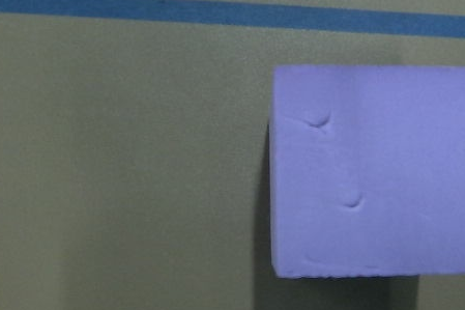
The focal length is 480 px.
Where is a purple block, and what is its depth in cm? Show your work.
Position in the image: (382, 170)
Edge pixels: (379, 67), (383, 276)
Span in pixels = sqrt((383 - 379)**2 + (276 - 67)**2) = 209 px
Actual span ~ 6.0 cm
Distance = focal length * actual span / span in pixels = 480 * 6.0 / 209 = 13.8 cm
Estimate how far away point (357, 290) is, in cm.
19.2
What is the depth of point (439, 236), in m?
0.135
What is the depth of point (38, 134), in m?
0.190
